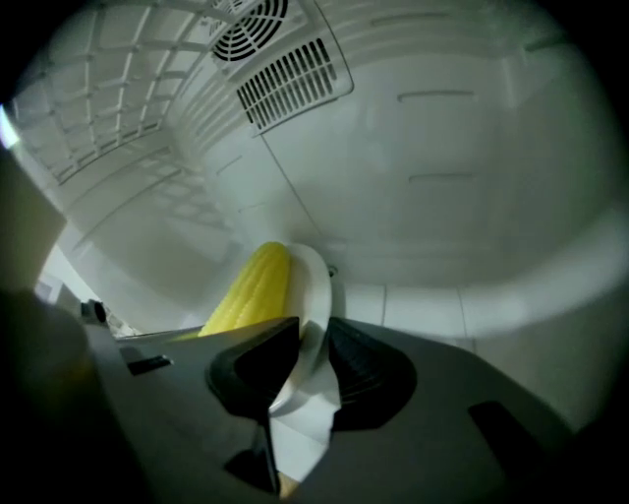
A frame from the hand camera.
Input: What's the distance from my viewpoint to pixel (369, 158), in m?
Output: 0.101 m
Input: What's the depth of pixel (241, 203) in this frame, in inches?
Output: 7.2 in
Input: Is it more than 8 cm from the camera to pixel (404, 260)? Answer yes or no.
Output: yes
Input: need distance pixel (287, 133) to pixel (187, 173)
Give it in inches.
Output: 6.7 in
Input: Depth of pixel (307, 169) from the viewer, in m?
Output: 0.126 m
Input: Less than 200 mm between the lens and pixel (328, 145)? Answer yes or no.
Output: yes
